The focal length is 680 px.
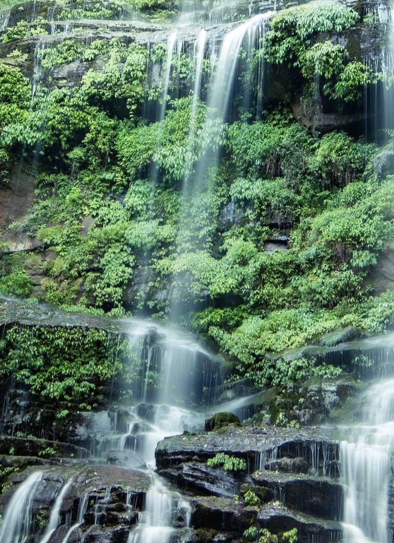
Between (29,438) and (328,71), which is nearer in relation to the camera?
(29,438)

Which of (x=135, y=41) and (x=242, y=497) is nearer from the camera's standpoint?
(x=242, y=497)

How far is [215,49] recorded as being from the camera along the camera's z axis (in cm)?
1507

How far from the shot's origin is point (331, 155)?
13986 mm

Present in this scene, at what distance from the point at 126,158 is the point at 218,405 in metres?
6.65

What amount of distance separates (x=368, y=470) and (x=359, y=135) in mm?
8383

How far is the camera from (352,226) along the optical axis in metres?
12.7

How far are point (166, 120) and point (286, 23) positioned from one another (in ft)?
11.5

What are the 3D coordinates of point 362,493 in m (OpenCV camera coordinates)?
(1.79, 2.36, 7.62)

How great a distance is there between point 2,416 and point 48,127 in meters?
7.24

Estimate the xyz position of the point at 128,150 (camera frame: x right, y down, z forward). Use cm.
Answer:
(-160, -282, 1568)

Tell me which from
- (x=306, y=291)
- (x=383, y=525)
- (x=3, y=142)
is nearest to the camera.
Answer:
(x=383, y=525)

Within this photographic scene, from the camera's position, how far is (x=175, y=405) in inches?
464

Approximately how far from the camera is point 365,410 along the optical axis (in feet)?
30.6

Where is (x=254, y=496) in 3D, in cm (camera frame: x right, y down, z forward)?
(63, 239, 764)

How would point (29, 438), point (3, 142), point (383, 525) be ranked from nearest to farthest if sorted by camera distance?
1. point (383, 525)
2. point (29, 438)
3. point (3, 142)

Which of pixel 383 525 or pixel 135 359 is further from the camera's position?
pixel 135 359

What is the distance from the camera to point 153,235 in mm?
14540

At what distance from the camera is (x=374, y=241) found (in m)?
12.3

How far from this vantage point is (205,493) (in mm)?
8280

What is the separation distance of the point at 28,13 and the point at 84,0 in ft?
5.10

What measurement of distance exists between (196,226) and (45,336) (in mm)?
4504

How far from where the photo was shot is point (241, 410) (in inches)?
421
